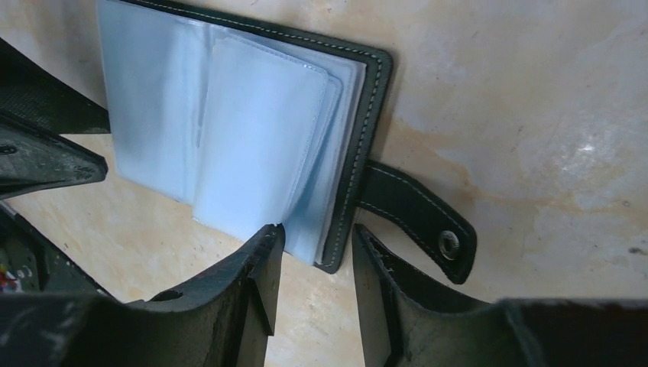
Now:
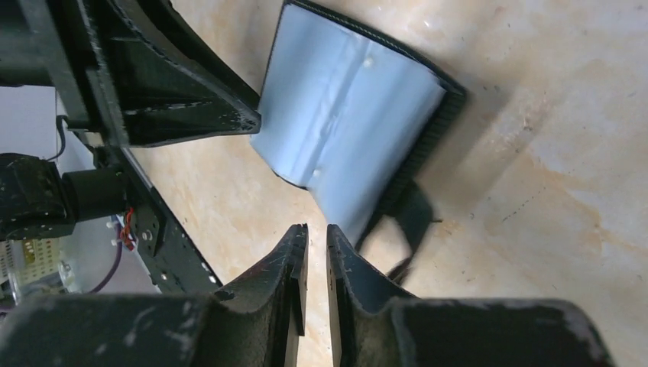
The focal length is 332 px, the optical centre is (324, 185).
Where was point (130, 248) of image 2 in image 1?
[13, 288]
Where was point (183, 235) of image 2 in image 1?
[68, 263]
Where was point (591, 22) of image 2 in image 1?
out of view
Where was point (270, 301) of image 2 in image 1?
on the gripper
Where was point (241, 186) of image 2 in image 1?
[113, 197]
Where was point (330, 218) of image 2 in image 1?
[210, 219]
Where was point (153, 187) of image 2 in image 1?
[17, 214]
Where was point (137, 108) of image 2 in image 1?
out of view
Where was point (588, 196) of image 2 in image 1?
[454, 152]
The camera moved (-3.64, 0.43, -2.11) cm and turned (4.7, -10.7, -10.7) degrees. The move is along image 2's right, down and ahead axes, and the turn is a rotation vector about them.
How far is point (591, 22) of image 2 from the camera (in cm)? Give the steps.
Match in image 1: out of view, so can't triangulate
Depth ≈ 12.1 cm
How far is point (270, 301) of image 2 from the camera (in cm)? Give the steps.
Match in image 1: it moves with the camera, so can't triangulate
Depth ≈ 6.6 cm
